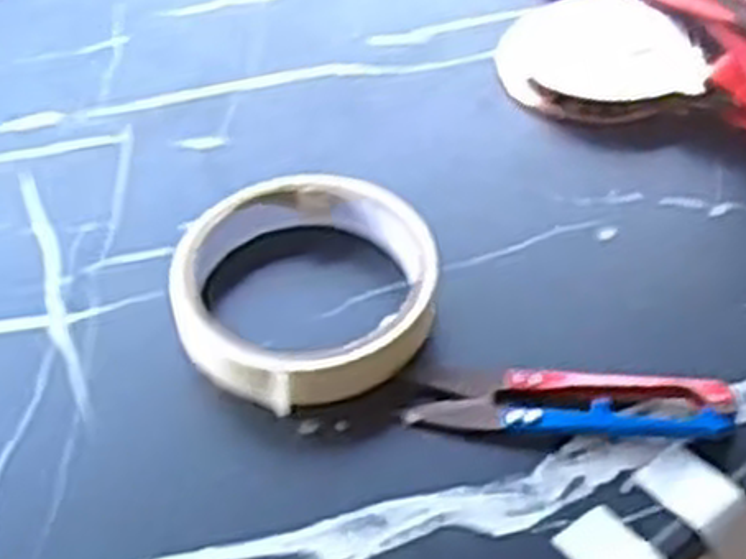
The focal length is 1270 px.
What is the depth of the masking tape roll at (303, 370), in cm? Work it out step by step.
Endpoints: (167, 292), (438, 292)
Physical size ≈ 9.3 cm
Apparent size = 438 − 167 = 271 px
Depth = focal length × physical size ÷ apparent size = 1270 × 9.3 ÷ 271 = 43.6 cm
